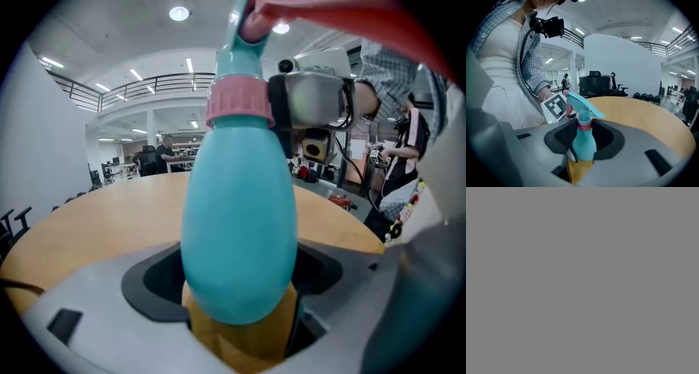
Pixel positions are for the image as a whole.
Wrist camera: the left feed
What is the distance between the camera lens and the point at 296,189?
38.4 centimetres
